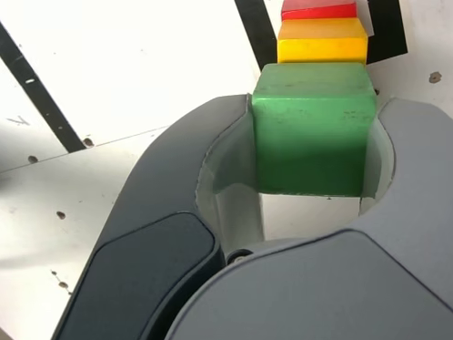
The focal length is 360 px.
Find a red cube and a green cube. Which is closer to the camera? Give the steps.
Red cube: pixel (320, 4), depth ≈ 19.4 cm
Green cube: pixel (312, 126), depth ≈ 11.0 cm
Compare the depths: 11.0 < 19.4
Answer: green cube
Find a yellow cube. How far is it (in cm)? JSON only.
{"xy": [322, 41], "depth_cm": 15.4}
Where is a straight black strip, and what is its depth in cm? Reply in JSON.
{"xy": [10, 62], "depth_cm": 27.5}
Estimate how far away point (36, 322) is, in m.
0.472
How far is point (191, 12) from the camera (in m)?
0.238
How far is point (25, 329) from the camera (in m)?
0.486
